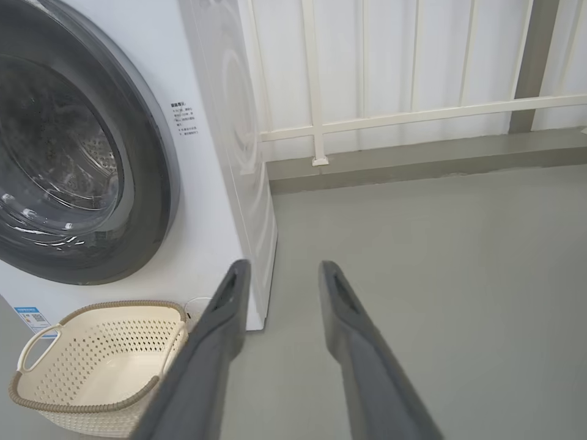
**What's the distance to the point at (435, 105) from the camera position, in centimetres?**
118.0 centimeters

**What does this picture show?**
It shows a robot gripper's view of a laundry area with a white front-loading washing machine, a cream basket and a pale railing.

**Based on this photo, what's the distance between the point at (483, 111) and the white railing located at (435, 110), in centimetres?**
17.3 centimeters

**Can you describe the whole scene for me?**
A white front-loading washing machine with a dark-rimmed round door stands on the left, with a cream basket edged in brown on the floor in front of it. The grey floor is mostly bare, and a pale railing runs along a low ledge at the back in front of a white surface. Two grey gripper fingers reach in from the bottom of the picture.

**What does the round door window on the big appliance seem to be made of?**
Clear glass or plastic

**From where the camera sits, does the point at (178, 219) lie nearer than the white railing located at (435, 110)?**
yep

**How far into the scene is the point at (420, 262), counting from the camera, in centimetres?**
77.3 centimeters

